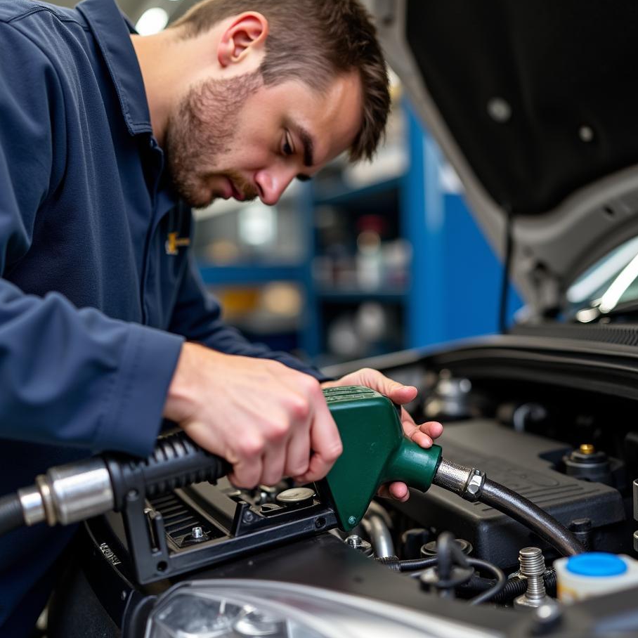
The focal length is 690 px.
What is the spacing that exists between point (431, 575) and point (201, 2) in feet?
3.56

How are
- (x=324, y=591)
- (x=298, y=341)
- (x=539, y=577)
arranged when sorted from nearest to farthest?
(x=324, y=591) → (x=539, y=577) → (x=298, y=341)

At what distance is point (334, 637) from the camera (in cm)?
50

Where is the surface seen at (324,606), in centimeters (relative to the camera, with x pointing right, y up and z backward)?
(0, -22, -54)

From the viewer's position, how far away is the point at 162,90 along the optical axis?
1124mm

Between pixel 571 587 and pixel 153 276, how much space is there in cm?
83

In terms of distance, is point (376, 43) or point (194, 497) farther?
point (376, 43)

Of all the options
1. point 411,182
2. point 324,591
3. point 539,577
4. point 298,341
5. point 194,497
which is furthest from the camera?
point 298,341

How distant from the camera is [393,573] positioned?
60cm

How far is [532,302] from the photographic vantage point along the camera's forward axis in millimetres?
1678

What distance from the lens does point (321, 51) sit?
113cm

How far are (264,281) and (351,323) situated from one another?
652mm

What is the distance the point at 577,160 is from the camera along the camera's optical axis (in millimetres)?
1389

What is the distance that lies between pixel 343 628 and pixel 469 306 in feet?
8.60

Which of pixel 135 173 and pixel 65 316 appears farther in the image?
pixel 135 173

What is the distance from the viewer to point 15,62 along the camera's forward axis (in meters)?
0.78

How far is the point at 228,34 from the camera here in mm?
1112

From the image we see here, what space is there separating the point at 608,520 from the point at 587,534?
0.13ft

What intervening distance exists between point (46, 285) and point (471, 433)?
0.70m

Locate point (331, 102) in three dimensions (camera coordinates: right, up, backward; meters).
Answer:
(0.02, 0.35, -1.13)

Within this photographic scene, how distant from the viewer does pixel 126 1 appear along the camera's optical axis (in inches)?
147

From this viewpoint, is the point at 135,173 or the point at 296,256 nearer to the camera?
the point at 135,173

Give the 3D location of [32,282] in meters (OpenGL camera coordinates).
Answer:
(-0.36, 0.05, -0.88)
